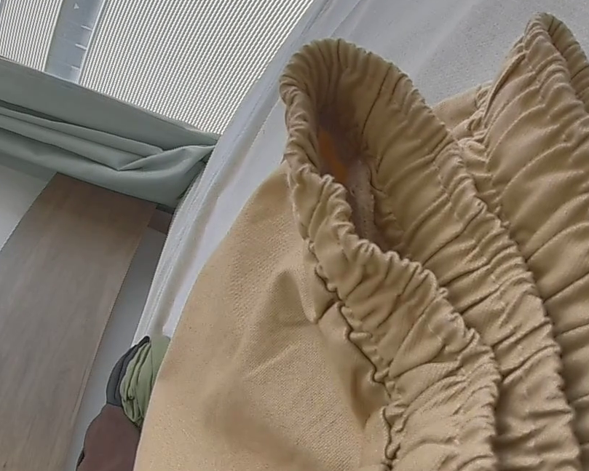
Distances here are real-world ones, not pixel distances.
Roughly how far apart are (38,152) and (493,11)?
140.1 cm

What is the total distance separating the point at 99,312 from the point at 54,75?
2.451 ft

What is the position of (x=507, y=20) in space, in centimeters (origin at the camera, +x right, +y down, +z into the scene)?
(7.4, -8.4, 12.1)

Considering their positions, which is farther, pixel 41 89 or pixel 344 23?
pixel 41 89

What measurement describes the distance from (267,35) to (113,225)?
781mm

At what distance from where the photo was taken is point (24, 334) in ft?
2.907

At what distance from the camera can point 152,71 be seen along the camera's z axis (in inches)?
46.77

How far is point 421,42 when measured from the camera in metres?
0.179

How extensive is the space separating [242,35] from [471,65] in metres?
1.164

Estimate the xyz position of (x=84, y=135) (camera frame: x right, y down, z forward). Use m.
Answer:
(-0.677, -0.346, 1.182)

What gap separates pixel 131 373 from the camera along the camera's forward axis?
43.5cm

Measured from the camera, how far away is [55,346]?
35.75 inches

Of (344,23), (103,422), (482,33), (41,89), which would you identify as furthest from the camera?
(41,89)

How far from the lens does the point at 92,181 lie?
123.9 centimetres

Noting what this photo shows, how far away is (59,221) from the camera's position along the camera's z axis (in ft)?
3.855

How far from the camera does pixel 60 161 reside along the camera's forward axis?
3.895 feet

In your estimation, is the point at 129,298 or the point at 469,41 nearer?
the point at 469,41

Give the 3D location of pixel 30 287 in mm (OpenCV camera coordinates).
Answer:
(-763, 110, 982)

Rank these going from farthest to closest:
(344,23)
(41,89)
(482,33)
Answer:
(41,89) → (344,23) → (482,33)

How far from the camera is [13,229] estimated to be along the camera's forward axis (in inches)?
43.56

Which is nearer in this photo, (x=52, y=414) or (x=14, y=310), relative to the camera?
(x=52, y=414)

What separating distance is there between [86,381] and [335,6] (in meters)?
0.980

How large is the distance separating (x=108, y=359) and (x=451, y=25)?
1087 millimetres
